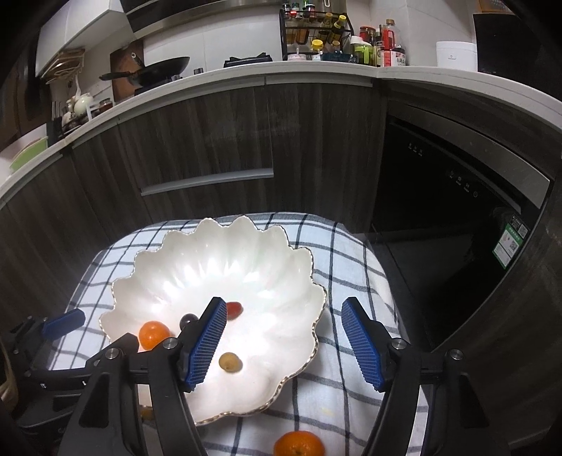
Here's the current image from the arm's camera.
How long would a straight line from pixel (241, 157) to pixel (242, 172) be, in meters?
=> Close to 0.059 m.
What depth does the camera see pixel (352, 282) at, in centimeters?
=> 29.3 cm from the camera.
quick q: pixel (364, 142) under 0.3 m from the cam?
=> no
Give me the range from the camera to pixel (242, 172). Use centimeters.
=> It's 76.1 cm away.
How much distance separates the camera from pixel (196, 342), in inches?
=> That's 3.0 in.
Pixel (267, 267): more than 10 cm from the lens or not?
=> yes
